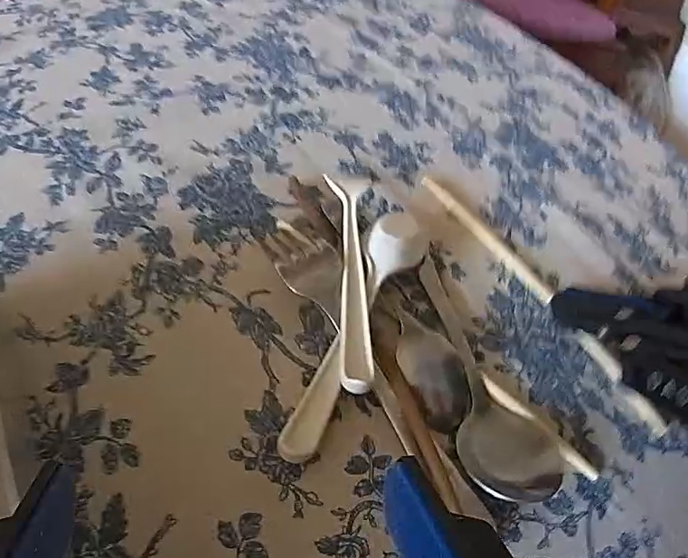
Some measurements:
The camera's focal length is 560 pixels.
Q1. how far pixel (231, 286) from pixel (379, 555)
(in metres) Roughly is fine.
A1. About 0.13 metres.

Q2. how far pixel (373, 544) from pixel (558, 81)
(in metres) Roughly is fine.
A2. About 0.47 metres.

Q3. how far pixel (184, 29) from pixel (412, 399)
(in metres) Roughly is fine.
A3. About 0.39 metres.

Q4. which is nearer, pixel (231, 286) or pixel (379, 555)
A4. Pixel (379, 555).

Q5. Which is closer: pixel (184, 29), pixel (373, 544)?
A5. Pixel (373, 544).

